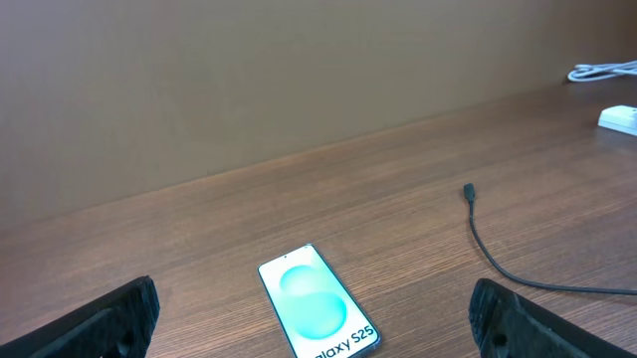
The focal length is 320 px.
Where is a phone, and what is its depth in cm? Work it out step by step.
Pixel: (330, 331)
Endpoints: (281, 324), (348, 294)
Size in the image = √((348 - 281)² + (324 - 294)²) = 73 px
True size ≈ 6.7 cm
Depth = focal length · true size / size in the image = 320 · 6.7 / 73 = 29.4 cm
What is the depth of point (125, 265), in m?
0.41
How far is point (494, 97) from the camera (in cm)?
72.5
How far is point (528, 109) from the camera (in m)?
0.65
